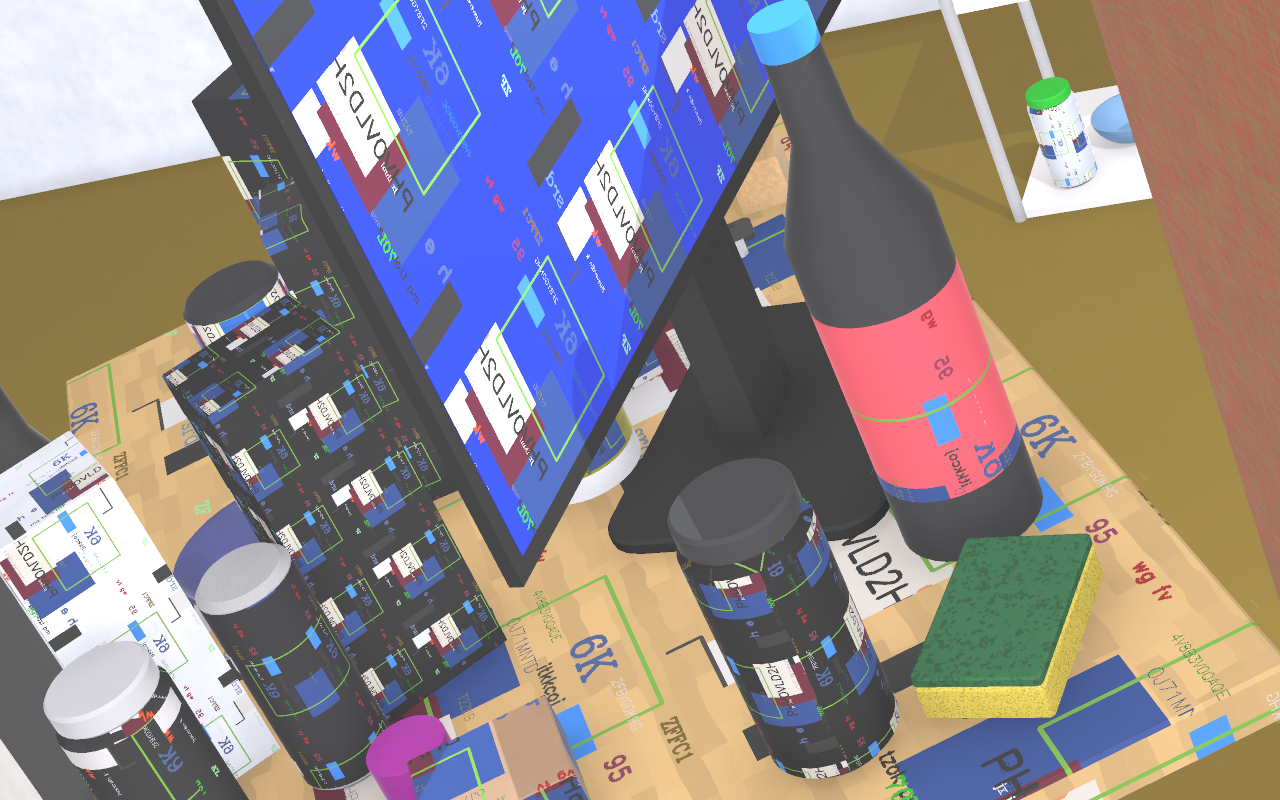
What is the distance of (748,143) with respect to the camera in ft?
4.531

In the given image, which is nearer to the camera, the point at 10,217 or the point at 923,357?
the point at 923,357

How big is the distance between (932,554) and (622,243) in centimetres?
22.4

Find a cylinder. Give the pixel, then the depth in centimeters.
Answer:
[401, 750], 126.2 centimeters

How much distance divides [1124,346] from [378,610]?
1.803 meters

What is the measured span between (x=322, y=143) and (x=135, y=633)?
1.189 ft

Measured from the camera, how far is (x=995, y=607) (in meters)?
1.169

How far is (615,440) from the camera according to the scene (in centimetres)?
142.0

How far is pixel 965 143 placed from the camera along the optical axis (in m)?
3.483

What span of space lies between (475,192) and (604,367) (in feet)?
0.435

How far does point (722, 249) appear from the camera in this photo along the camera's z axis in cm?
136.3

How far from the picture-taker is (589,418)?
1199 mm

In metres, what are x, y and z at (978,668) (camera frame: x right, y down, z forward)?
(0.157, 0.124, 1.138)

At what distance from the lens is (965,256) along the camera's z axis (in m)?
3.240

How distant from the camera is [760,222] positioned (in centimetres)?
161.5

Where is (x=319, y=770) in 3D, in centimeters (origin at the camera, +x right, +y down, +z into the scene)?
(-16.7, 19.3, 128.1)

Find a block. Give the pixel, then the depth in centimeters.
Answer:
[766,178], 161.4 centimeters

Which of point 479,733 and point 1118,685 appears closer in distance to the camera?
point 1118,685

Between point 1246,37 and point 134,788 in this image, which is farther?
point 1246,37
